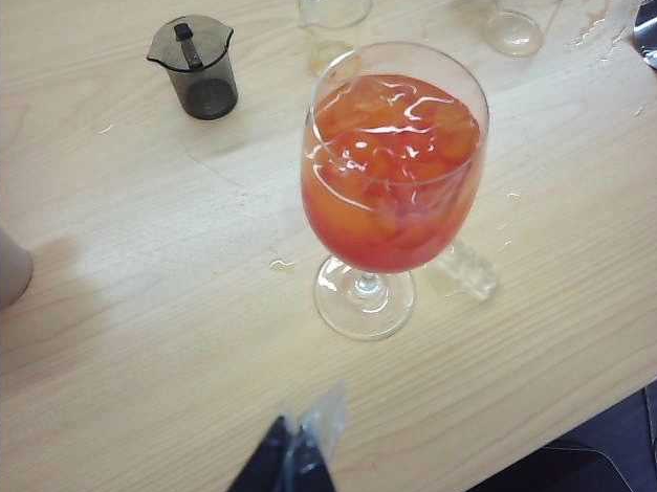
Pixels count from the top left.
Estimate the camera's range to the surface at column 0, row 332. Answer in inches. roughly 13.2 inches
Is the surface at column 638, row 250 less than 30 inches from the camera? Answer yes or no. yes
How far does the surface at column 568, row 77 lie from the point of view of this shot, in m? roughly 0.428 meters
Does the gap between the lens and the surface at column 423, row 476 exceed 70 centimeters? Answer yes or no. no
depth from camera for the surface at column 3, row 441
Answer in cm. roughly 30.7 centimeters
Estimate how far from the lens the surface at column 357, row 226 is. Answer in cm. roughly 17.7 centimeters
